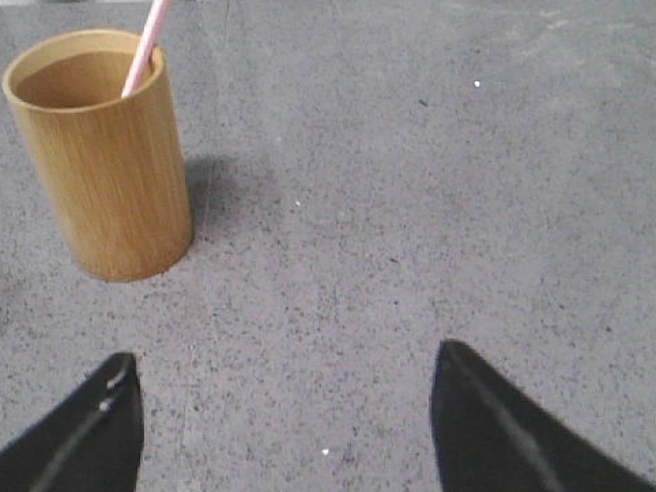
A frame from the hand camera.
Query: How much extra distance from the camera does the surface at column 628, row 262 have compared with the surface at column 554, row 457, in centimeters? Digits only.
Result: 34.8
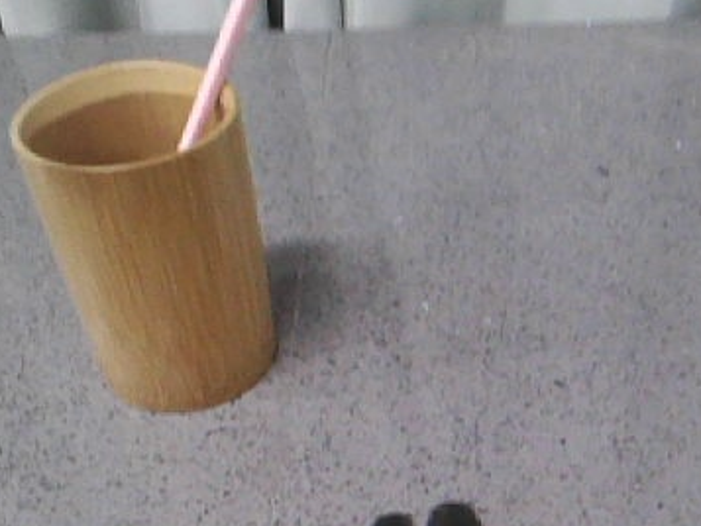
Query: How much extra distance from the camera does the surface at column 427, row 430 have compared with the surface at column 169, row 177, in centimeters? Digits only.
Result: 6.0
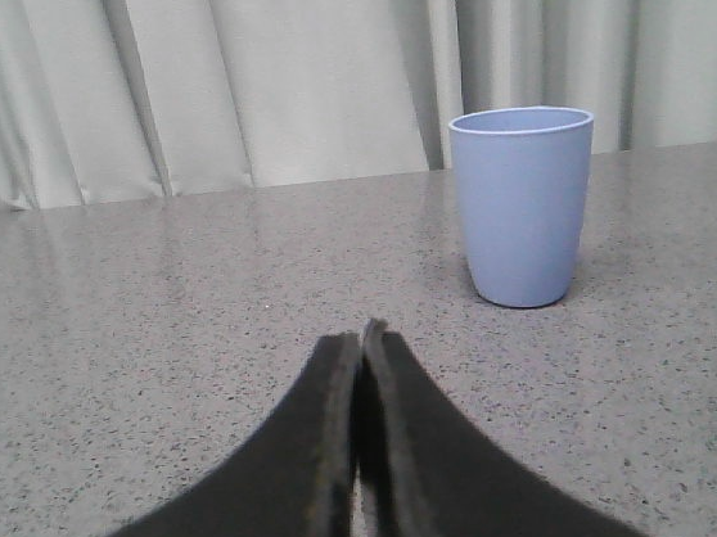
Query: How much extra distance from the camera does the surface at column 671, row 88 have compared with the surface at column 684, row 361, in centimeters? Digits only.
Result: 39.9
